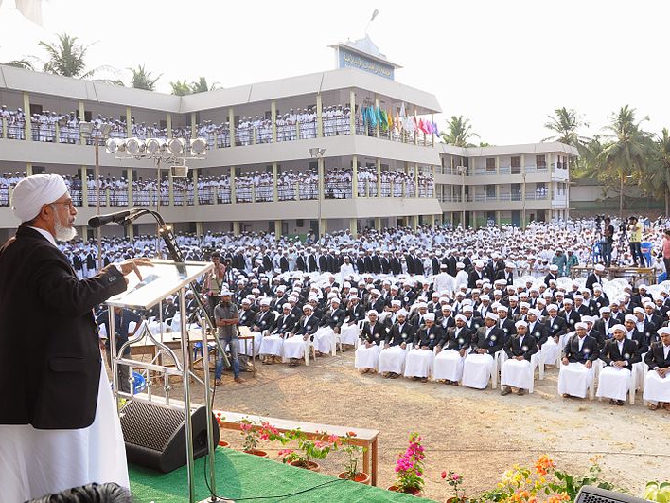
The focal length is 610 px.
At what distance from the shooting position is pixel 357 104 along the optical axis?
30214 millimetres

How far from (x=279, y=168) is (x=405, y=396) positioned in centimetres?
2398

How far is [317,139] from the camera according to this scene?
29.7 meters

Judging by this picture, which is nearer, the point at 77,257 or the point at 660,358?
the point at 660,358

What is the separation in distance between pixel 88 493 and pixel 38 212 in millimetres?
1456

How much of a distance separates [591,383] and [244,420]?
615 centimetres

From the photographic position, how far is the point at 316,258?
72.0 feet

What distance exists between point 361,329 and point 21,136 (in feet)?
69.7

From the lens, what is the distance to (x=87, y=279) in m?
2.67

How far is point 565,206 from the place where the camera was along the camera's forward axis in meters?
48.4

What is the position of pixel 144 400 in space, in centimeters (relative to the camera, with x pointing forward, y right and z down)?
(431, -134, 104)

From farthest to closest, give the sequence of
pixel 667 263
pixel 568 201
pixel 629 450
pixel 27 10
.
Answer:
1. pixel 568 201
2. pixel 667 263
3. pixel 629 450
4. pixel 27 10

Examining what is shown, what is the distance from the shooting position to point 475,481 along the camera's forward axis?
6.48 metres

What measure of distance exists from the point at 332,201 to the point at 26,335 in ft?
87.2

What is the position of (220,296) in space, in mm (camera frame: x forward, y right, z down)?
(11176, -2079, 827)

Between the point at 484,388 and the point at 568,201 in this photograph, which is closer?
the point at 484,388

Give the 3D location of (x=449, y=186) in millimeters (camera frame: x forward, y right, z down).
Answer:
(48930, 9059, -5193)

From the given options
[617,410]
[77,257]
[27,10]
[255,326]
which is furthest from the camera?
[77,257]

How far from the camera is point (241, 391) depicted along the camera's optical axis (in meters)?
10.3

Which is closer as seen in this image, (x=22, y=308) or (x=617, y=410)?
(x=22, y=308)

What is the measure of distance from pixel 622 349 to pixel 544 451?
3166 mm

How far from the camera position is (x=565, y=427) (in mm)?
8154

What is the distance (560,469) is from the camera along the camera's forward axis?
6723 millimetres
